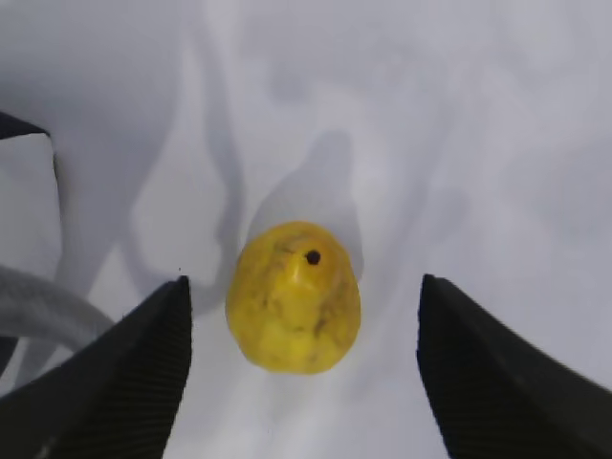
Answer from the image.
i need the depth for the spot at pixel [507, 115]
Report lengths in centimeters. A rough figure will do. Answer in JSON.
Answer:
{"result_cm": 29}
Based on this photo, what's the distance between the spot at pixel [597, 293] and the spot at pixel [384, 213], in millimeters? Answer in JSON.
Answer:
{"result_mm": 144}
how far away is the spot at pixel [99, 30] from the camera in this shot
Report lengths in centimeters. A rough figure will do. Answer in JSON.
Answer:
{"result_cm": 28}
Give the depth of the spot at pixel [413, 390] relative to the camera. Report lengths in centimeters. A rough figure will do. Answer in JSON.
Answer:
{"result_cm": 29}
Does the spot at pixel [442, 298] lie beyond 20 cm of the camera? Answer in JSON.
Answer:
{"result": false}
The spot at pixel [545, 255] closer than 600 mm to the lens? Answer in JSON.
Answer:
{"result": true}
